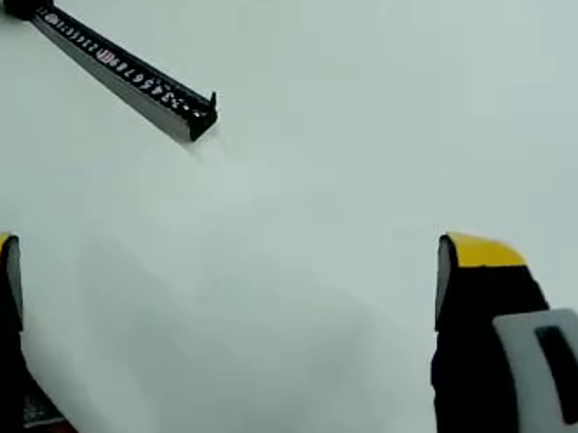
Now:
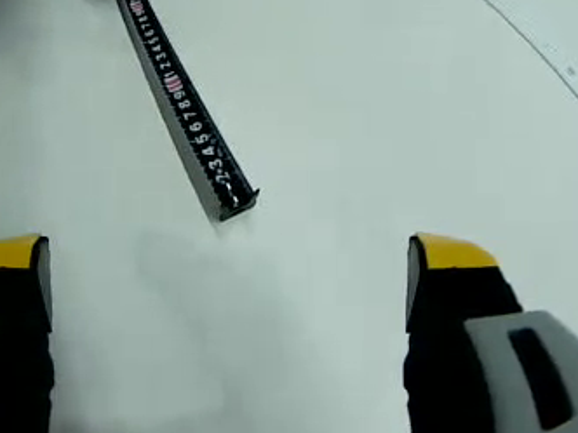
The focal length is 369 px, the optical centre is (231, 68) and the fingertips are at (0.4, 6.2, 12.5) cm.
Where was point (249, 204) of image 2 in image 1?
[213, 115]
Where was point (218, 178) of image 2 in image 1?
[174, 105]
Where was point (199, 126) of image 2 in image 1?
[141, 76]
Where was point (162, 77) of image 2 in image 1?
[95, 56]
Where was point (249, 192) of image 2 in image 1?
[207, 103]
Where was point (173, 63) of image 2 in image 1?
[100, 43]
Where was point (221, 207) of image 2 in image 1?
[190, 126]
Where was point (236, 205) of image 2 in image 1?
[201, 119]
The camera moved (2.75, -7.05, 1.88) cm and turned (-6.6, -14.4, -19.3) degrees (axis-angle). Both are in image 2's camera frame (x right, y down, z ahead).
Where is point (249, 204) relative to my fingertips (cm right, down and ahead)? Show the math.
Match in image 1: (213, 115)
Lens distortion: small
With the camera's turn undone = (213, 115) rotated by (6.6, 14.4, 19.3) degrees = (297, 80)
Shift in y = 80 - 204 = -124 px
Pixels from centre = 80 - 68 = 12 px
Depth = (focal length · move down - pixels from centre · move ahead) / shift = (369 · (-7.05) - 12 · 1.88) / (-124) = (-2601.45 - 22.56) / (-124) = -2624.01 / (-124) = 21.2 cm
Right of the camera ≈ 1.1 cm
Down from the camera ≈ 8.2 cm
From the fingertips = (right, down, depth) - fingertips = (1.1, 8.2, 21.2) - (0.4, 6.2, 12.5) = (0.7, 2.0, 8.7) cm
Between the fingers? no
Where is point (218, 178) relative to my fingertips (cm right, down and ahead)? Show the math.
Match in image 1: (174, 105)
Lens distortion: small
With the camera's turn undone = (174, 105) rotated by (6.6, 14.4, 19.3) degrees = (264, 58)
Shift in y = 58 - 178 = -120 px
Pixels from centre = 58 - 68 = -10 px
Depth = (focal length · move down - pixels from centre · move ahead) / shift = (369 · (-7.05) - (-10) · 1.88) / (-120) = (-2601.45 - (-18.8)) / (-120) = -2582.65 / (-120) = 21.5 cm
Right of the camera ≈ -0.8 cm
Down from the camera ≈ 6.6 cm
From the fingertips = (right, down, depth) - fingertips = (-0.8, 6.6, 21.5) - (0.4, 6.2, 12.5) = (-1.2, 0.4, 9.0) cm
Between the fingers? no
